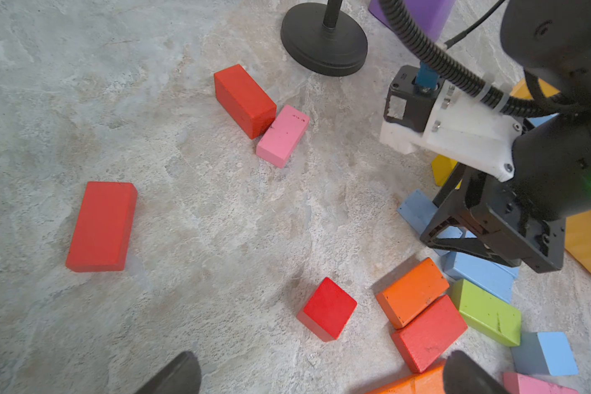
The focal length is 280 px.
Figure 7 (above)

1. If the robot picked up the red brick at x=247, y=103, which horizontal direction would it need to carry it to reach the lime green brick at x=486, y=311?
Right
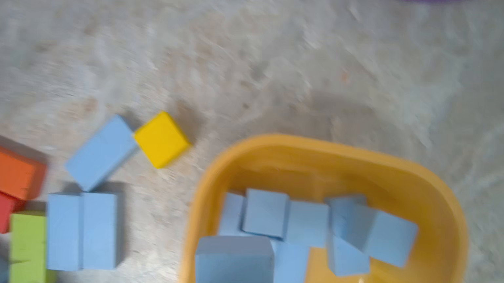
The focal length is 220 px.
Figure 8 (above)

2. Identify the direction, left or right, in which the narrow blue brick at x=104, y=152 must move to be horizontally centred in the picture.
Right
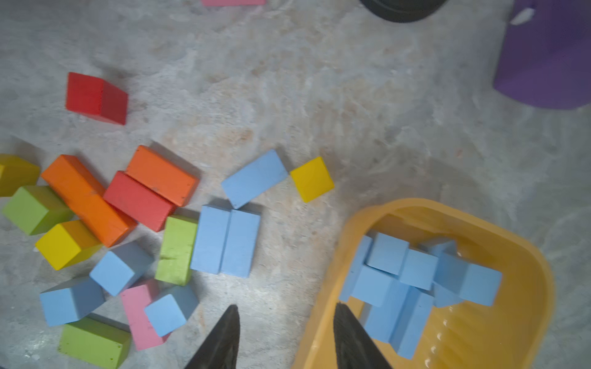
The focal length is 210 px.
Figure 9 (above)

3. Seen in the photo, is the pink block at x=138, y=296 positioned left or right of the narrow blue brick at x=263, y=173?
Left
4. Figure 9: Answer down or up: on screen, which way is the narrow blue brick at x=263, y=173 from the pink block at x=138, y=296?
Up
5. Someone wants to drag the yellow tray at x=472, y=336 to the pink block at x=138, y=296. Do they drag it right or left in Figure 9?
Left
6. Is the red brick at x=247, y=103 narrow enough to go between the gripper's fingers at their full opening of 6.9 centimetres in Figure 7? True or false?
True
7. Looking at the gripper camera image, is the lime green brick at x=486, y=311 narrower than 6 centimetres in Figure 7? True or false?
True
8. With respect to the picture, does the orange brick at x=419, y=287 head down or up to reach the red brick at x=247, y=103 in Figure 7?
Up
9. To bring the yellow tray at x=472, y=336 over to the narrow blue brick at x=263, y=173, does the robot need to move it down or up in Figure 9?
Up
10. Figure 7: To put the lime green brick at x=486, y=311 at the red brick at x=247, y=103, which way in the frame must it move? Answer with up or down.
Up
